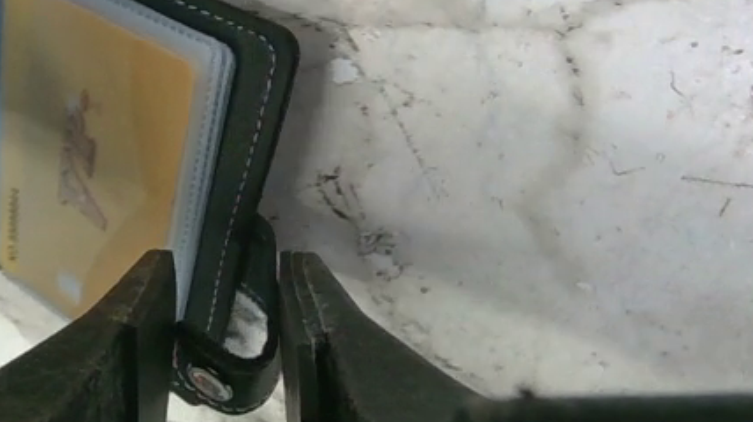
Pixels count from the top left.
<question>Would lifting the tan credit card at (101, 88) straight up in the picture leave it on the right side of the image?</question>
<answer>No</answer>
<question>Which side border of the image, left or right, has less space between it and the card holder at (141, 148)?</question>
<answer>Left</answer>
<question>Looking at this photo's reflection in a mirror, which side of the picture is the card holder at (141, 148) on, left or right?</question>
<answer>Right</answer>
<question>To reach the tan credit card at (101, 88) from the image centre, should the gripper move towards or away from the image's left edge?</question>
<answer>Towards</answer>
